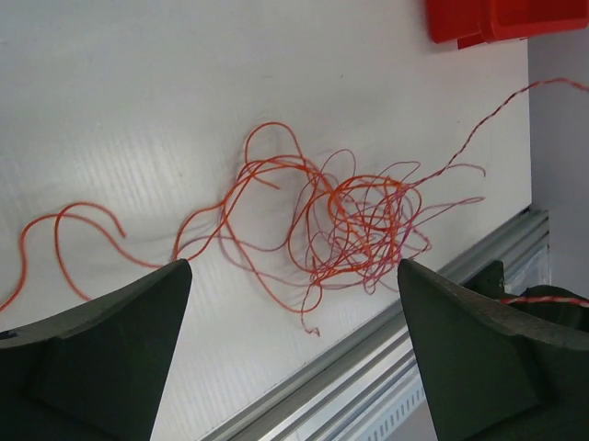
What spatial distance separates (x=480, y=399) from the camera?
0.270 feet

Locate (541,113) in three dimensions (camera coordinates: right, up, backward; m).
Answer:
(0.467, 0.214, -0.626)

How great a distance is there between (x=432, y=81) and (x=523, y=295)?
31.8 centimetres

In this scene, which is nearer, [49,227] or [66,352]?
[66,352]

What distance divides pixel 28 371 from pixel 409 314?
0.116 meters

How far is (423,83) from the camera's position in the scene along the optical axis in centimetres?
41.9

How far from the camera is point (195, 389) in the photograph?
0.295 m

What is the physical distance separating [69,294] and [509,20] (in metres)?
0.655

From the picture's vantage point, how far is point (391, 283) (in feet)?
1.388

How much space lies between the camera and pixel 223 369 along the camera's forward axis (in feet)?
1.007

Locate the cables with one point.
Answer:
[354, 220]

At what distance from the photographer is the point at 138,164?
0.816 feet

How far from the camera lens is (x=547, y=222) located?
0.680 metres

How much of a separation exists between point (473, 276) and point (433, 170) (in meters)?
0.190

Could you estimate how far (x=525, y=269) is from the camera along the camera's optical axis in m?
0.648

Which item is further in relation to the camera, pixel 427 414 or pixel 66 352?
pixel 427 414

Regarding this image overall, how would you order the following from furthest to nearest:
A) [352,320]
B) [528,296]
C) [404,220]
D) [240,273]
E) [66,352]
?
[528,296]
[404,220]
[352,320]
[240,273]
[66,352]

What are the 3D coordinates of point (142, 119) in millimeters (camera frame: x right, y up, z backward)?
(-96, 77, -247)
